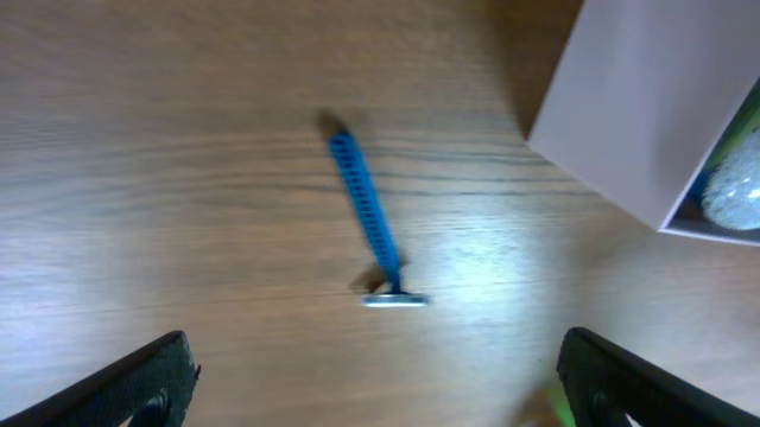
Query: Say the move that gets the fingers lined up with the box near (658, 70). [millimeters] Return JSON. Use signs: + is right and up.
Result: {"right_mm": 105, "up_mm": 57}
Query: Looking down the gripper's axis, how far ahead of the tips is the box (millimeters)? Return JSON.
Result: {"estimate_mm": 83}
